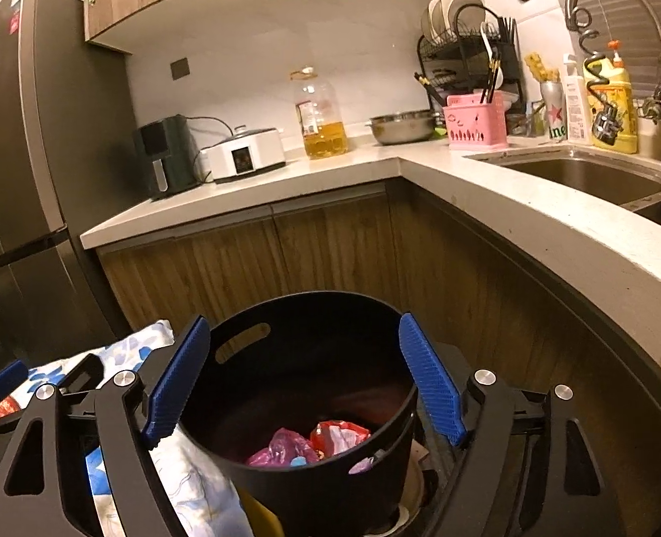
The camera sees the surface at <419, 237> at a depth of 772 mm.
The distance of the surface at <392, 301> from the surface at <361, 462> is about 728 mm.
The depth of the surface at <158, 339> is 447 mm.
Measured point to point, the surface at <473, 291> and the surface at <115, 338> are 1044 mm apart.
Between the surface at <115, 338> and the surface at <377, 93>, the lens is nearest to the surface at <115, 338>.
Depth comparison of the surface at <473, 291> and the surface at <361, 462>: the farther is the surface at <473, 291>.
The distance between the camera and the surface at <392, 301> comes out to 887 mm.
